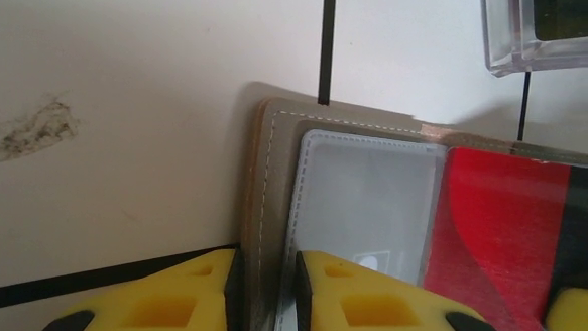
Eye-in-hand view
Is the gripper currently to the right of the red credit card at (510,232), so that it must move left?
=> no
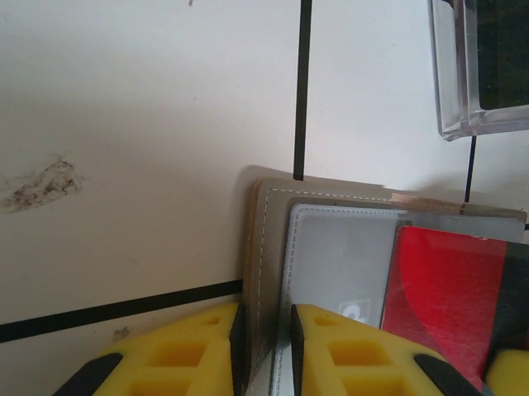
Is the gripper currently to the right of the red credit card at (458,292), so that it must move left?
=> no
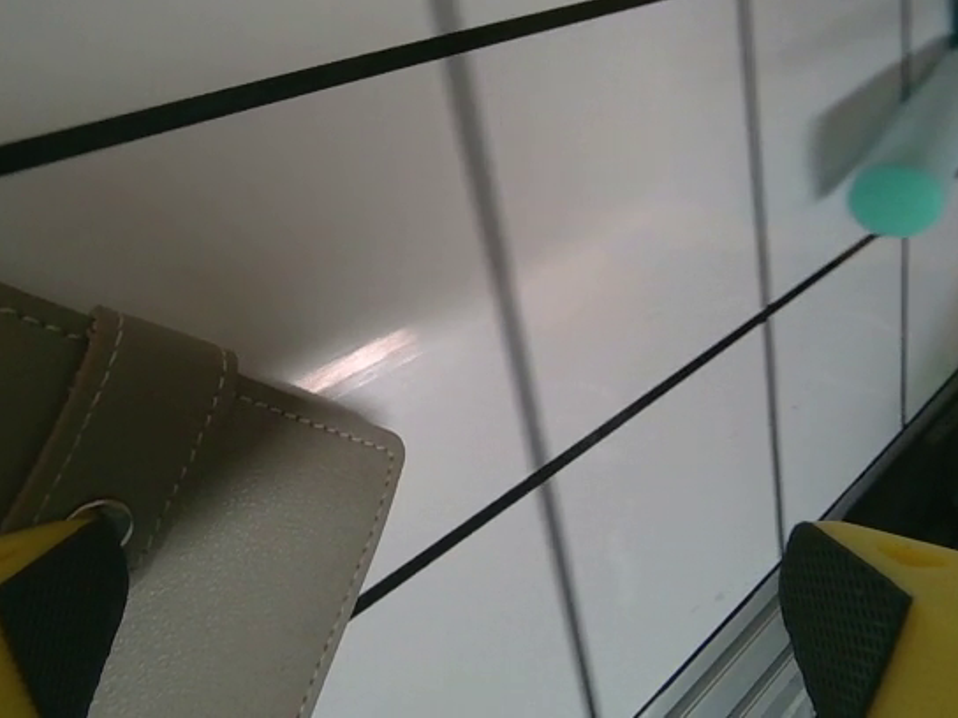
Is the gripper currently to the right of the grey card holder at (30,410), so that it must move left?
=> yes
